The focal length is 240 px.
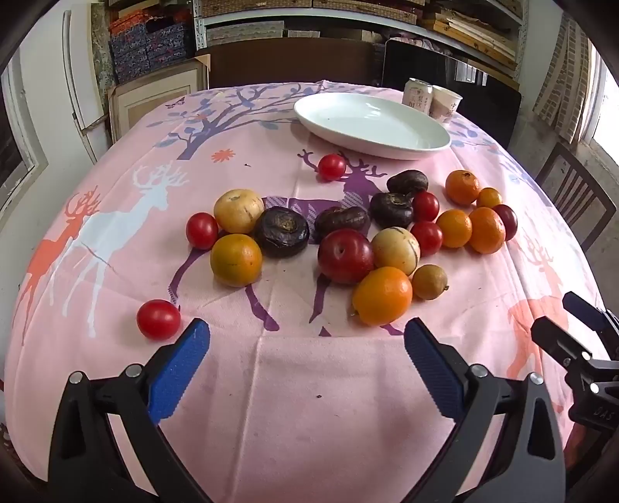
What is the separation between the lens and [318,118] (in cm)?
35.0

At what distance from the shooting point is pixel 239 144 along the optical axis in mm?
299

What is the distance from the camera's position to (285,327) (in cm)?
15.3

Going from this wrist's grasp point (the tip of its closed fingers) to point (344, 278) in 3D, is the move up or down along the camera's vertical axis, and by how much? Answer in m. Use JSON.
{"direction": "up", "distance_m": 0.020}

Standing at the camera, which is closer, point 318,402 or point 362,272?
point 318,402

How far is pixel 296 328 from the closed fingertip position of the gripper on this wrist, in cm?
2.8

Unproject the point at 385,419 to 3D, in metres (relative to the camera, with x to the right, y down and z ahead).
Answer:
(0.048, 0.100, 0.114)

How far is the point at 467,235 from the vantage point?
7.11 inches

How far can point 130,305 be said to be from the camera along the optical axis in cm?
15.2

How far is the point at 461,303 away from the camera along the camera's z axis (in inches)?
6.43

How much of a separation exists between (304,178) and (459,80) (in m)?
2.878

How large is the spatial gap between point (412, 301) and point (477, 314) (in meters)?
0.062

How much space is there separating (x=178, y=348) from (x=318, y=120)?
1.226 ft

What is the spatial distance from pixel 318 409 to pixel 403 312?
8.1 cm

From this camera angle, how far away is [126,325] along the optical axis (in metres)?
0.141

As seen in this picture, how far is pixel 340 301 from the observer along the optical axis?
167 millimetres

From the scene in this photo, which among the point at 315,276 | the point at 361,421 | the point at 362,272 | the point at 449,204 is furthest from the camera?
the point at 449,204

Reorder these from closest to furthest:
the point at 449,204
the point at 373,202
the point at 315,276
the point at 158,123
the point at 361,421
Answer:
the point at 361,421 < the point at 315,276 < the point at 373,202 < the point at 449,204 < the point at 158,123

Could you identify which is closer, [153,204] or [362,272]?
[362,272]

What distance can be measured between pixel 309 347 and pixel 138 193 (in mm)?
265

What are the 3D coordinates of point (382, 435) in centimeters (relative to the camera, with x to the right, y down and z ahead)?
(4.5, 10.8, 10.7)

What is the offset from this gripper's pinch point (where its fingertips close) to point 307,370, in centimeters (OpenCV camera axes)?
(0.1, 3.6, 0.4)

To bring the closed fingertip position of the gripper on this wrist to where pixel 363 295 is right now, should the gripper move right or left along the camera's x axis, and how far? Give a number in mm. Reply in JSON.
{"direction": "right", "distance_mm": 35}

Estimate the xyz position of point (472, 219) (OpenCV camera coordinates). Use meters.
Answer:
(0.161, -0.034, 0.188)

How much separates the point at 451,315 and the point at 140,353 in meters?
0.236

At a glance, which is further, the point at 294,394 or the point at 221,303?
the point at 221,303

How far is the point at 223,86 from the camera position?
3.057ft
